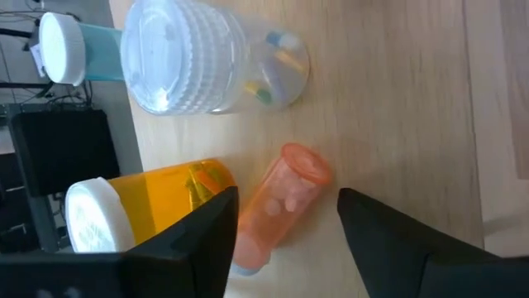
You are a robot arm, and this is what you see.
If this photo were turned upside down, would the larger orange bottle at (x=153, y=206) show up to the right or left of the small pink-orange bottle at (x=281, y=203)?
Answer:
Right
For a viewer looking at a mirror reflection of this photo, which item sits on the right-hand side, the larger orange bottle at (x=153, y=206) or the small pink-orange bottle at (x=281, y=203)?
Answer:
The larger orange bottle
